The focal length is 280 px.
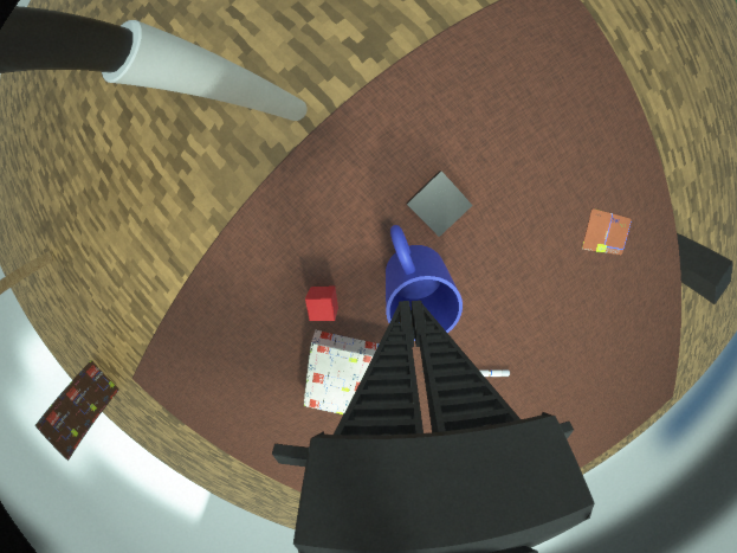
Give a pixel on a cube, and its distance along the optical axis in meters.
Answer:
(322, 303), 0.297 meters

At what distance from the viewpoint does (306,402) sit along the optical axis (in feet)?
1.22

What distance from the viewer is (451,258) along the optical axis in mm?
299

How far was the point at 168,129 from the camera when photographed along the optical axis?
0.98 m

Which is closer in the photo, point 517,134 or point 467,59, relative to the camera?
point 467,59

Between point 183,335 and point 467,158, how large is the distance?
45.8cm

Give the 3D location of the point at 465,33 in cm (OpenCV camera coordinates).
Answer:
(9.2, -24.1, 19.5)

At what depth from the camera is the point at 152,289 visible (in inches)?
53.32

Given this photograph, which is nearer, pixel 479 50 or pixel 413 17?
pixel 479 50

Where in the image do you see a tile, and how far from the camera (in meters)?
(439,203), 0.265 meters

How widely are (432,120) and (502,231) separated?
140 mm

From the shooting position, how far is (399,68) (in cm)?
21.8

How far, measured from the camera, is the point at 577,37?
0.17 metres

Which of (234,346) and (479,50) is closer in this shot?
(479,50)

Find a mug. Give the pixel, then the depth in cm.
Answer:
(422, 289), 31.2 cm

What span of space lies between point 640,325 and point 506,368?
288mm

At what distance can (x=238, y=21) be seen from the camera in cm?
77.0

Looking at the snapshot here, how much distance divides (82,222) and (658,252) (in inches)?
102.32

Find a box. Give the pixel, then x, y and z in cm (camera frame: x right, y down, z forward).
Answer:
(335, 370), at (-4.2, 11.7, 33.9)

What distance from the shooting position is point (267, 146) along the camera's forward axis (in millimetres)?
1020

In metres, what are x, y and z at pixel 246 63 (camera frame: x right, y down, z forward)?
(-0.527, -0.871, 0.863)

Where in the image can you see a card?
(606, 232)
